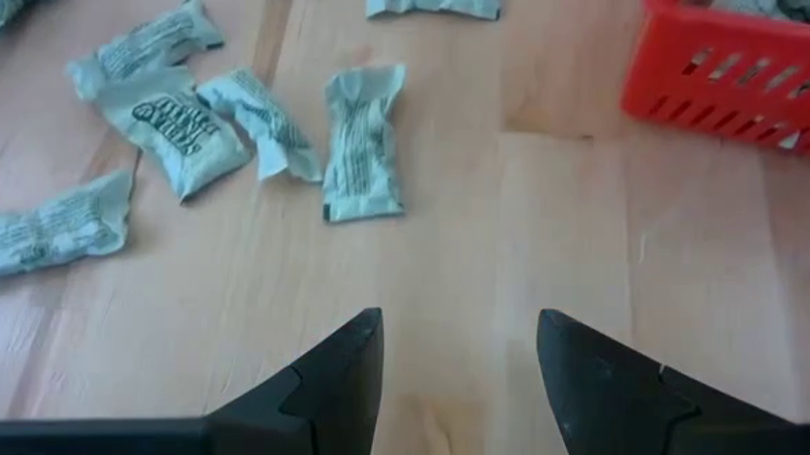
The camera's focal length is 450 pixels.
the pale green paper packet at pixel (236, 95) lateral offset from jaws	Left 8 centimetres.
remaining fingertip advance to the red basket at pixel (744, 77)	3 centimetres.
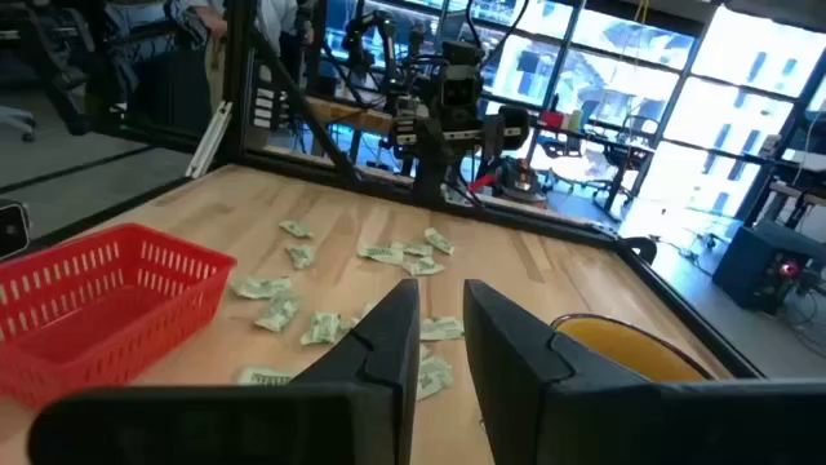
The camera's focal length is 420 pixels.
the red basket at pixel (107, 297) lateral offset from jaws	Left 26 centimetres.
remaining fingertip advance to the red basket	21 centimetres.
